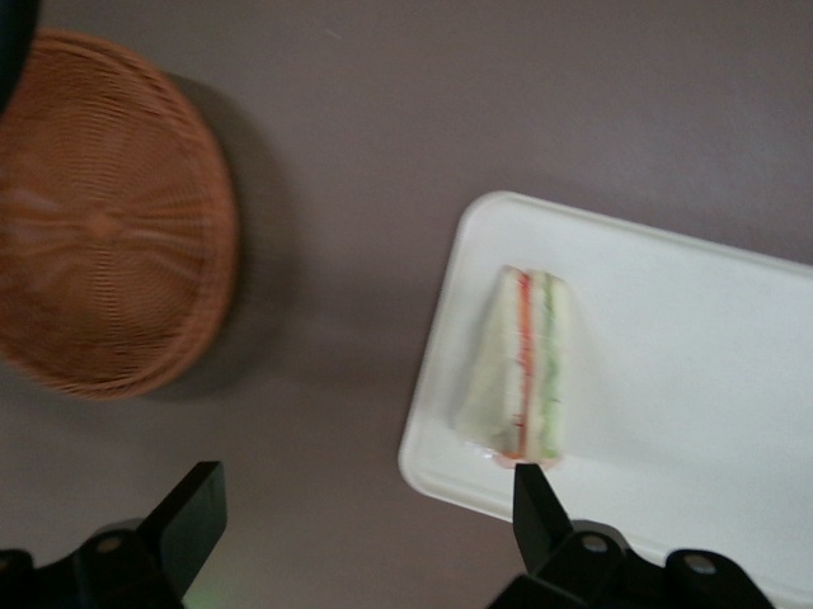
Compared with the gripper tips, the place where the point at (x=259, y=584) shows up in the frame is lower.
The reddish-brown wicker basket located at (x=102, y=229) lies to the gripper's left.
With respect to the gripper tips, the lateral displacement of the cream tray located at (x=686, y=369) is 225mm right.
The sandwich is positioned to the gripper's right.
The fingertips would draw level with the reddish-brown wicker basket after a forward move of 290mm.
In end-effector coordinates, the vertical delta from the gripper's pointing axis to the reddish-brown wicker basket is 79mm up.
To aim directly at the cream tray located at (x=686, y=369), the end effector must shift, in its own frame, down.
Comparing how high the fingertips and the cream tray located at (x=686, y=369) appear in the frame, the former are lower.
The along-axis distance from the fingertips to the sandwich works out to 231mm.
